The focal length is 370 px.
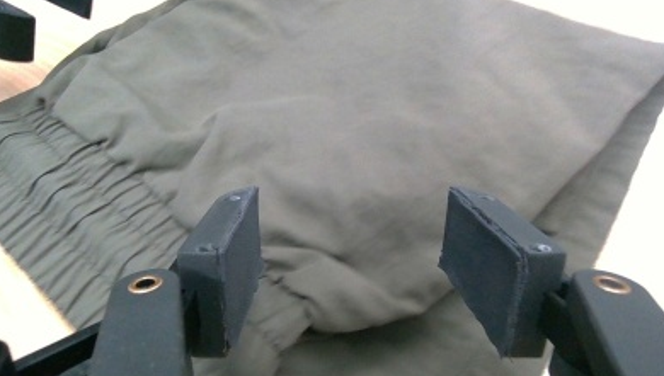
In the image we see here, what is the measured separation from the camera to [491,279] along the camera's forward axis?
7.4 cm

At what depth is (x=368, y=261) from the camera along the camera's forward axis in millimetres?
114

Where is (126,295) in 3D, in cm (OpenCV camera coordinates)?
(-3.3, 1.7, 5.8)

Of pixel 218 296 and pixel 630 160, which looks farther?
pixel 630 160

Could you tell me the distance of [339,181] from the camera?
0.14 meters

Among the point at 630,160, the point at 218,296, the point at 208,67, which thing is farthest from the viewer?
the point at 208,67

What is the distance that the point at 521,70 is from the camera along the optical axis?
0.593ft

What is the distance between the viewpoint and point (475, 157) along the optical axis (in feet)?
0.44

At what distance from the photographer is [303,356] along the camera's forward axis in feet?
0.35

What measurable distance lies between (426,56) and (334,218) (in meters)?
0.11

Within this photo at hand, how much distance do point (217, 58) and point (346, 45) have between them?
2.87 inches

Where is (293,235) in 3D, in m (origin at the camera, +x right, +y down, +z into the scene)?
(-0.012, 0.015, 0.119)

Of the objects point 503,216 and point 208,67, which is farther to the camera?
point 208,67

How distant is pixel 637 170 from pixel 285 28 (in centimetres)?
19.2

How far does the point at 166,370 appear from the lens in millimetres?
45

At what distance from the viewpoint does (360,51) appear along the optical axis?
20.3 cm

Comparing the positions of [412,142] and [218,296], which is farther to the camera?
[412,142]

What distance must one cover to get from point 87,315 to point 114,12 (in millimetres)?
293

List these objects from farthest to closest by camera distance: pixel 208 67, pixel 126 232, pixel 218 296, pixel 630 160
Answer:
pixel 208 67
pixel 630 160
pixel 126 232
pixel 218 296

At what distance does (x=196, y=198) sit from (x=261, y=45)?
0.11 m

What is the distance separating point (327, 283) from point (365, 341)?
21 millimetres

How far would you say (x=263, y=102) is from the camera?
0.18 meters

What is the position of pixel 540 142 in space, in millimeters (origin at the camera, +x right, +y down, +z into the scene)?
(86, -19, 155)
